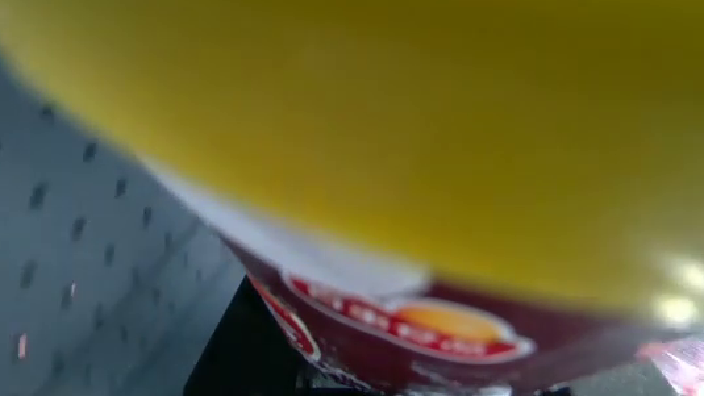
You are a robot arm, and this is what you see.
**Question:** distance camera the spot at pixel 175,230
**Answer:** 24.4 centimetres

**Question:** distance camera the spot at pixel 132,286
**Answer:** 23.4 centimetres

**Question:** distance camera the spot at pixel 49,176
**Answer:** 16.6 centimetres

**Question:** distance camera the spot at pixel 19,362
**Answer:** 19.3 centimetres

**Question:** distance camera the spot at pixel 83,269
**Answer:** 20.1 centimetres

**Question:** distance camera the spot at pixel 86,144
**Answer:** 17.3 centimetres

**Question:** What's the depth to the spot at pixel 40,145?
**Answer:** 15.8 centimetres

